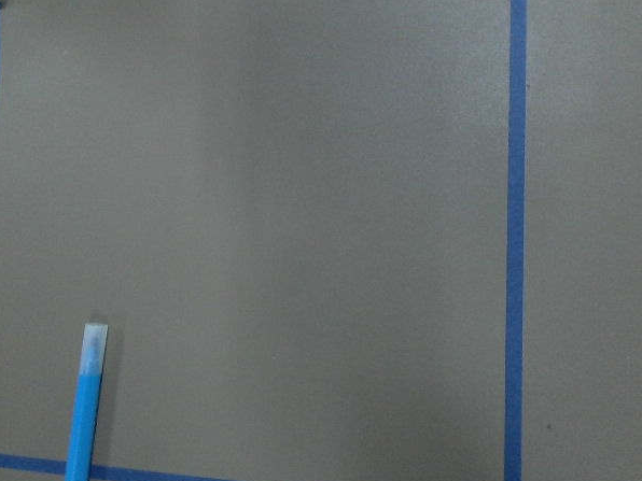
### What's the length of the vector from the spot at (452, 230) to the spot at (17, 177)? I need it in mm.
334mm.

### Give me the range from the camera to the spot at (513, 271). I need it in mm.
315mm.

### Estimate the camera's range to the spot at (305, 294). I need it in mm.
339mm.

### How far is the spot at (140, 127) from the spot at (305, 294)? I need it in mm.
178mm.

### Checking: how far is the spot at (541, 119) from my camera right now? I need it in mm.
319mm.

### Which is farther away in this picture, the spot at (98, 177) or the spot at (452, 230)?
The spot at (98, 177).

